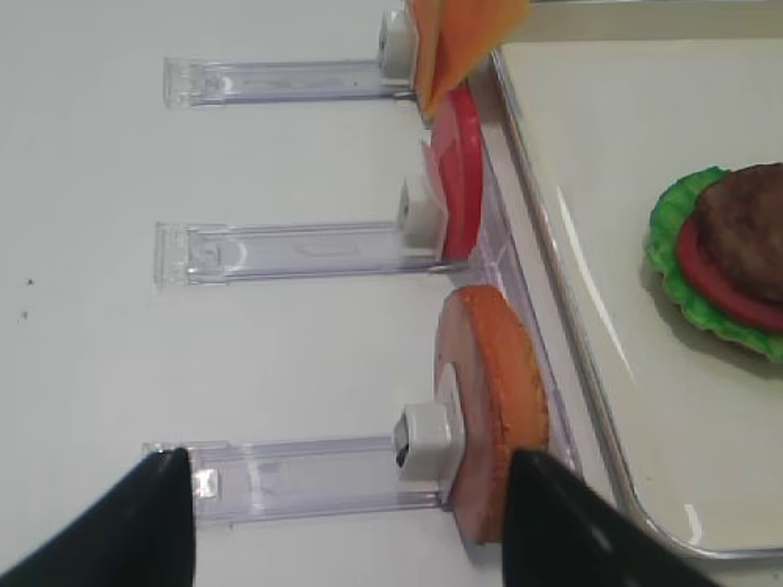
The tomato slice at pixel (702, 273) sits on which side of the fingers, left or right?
right
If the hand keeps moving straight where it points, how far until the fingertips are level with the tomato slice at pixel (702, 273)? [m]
~0.242 m
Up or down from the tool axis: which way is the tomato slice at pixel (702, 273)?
down
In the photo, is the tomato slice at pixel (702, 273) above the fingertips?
yes
